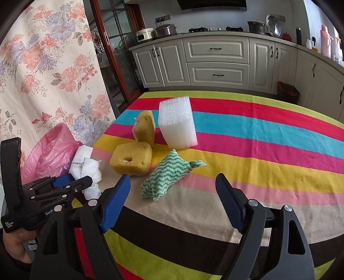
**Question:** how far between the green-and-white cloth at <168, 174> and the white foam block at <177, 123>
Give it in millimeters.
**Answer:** approx. 73 mm

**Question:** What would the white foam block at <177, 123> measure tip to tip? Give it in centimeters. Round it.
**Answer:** approx. 9 cm

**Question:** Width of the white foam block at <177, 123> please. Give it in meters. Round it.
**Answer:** approx. 0.05 m

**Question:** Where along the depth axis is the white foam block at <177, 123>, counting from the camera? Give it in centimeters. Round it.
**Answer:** approx. 19 cm

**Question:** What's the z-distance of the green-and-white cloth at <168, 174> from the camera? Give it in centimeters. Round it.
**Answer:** approx. 17 cm

